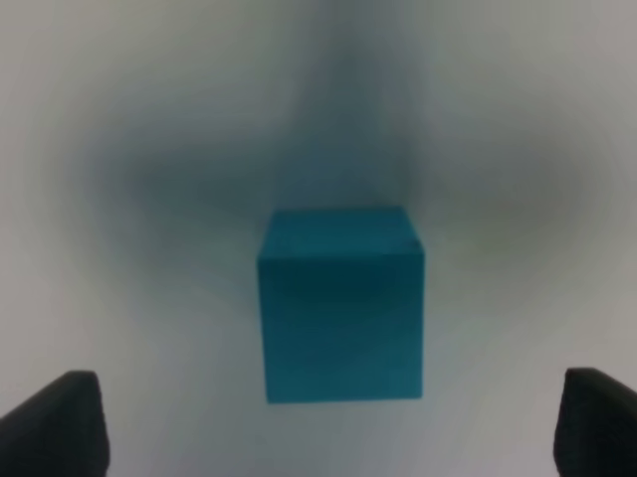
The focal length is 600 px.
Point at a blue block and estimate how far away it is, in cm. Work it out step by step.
Location: (341, 272)
Endpoints: (261, 308), (422, 302)
Span in the image = √((422 − 261)² + (308 − 302)²) = 161 px
Real span ≈ 4.0 cm
Distance = focal length × real span ÷ span in the image = 600 × 4.0 ÷ 161 = 14.9 cm
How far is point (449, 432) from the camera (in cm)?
20.7
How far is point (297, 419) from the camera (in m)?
0.207
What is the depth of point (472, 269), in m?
0.187
